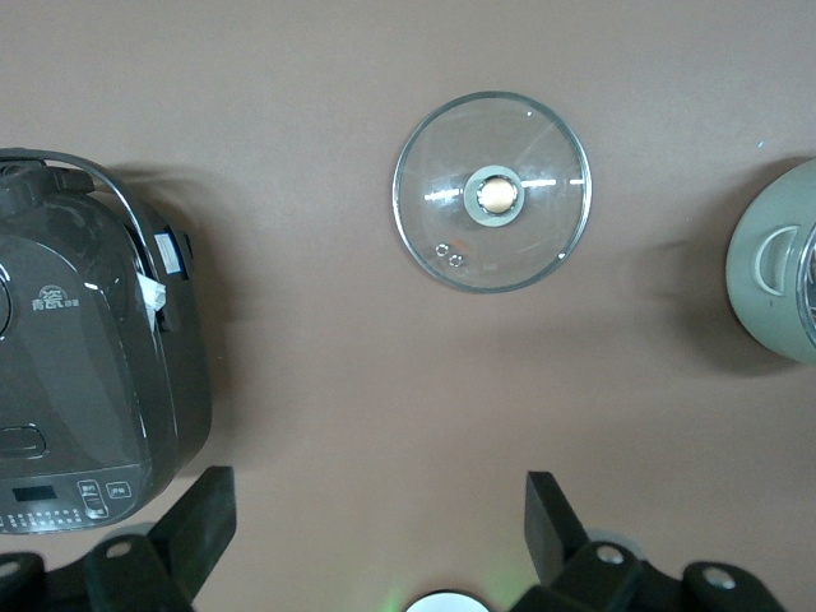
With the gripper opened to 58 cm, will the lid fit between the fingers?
yes
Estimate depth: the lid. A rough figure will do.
57 cm
